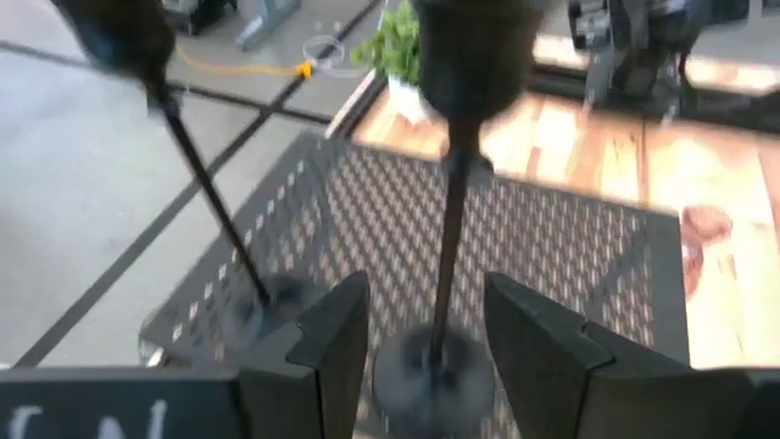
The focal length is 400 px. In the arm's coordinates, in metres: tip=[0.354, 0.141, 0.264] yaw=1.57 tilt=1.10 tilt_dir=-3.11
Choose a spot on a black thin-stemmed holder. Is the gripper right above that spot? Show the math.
Black thin-stemmed holder: at (434, 384)
Where the gripper would land: (427, 427)
Error right in the picture ≈ 0.004 m
Error up in the picture ≈ 0.019 m
Picture right, in the arm's axes = (cos(yaw), sin(yaw)) = (cos(1.57), sin(1.57)) = (0.001, 1.000)
Picture up, in the arm's axes = (-sin(yaw), cos(yaw)) = (-1.000, 0.001)
Move = error right × picture right + error up × picture up = 0.004 × (0.001, 1.000) + 0.019 × (-1.000, 0.001) = (-0.019, 0.004) m
New position = tip + move = (0.354, 0.141) + (-0.019, 0.004) = (0.335, 0.145) m
Distance to move = √((-0.019)² + 0.004²) = 0.019 m
Lined up (within 0.02 m)? 0.019 < 0.02, so yes
